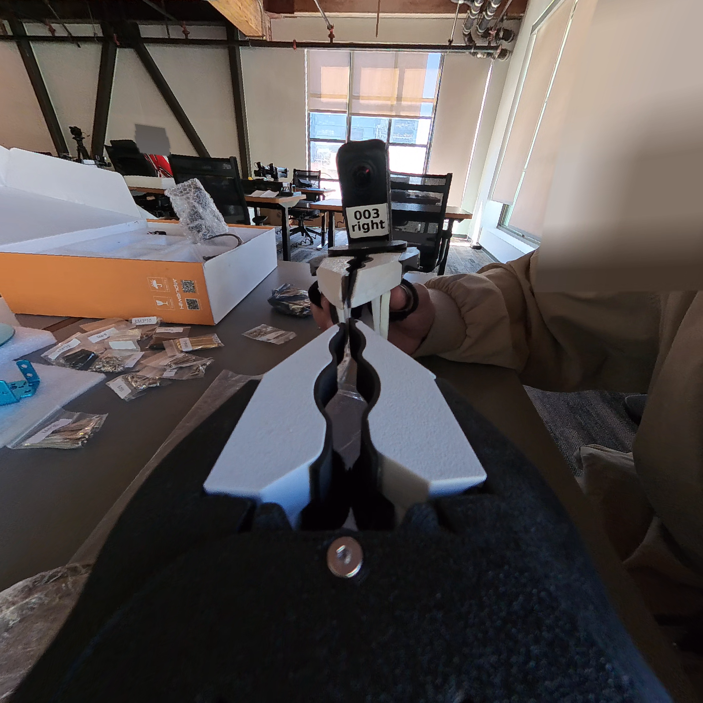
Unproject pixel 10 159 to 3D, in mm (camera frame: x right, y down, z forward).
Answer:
(-698, -393, 604)

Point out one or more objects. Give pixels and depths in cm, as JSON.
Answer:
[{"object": "dark grey table", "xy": [114, 475], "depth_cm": 20.8}]

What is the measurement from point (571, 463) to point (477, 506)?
140.7 centimetres

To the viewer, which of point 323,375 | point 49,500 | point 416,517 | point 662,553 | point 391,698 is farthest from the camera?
point 662,553

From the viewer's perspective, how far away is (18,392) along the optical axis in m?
0.266

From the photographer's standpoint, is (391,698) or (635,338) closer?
(391,698)

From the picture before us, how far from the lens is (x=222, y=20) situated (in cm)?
473.4

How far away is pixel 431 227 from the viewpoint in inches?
86.99

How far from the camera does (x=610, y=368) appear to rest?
0.345 meters

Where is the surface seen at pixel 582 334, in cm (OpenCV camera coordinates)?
(26.1, -1.9, 33.3)

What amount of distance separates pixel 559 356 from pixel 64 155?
273.86 inches

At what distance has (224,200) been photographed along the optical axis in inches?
81.09

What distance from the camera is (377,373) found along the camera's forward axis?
0.099 meters

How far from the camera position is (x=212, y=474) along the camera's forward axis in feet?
0.219

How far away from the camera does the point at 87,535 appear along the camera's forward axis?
0.175 m

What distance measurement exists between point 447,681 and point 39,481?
0.282 meters

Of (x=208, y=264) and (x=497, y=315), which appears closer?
(x=497, y=315)

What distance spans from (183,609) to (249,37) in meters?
7.160
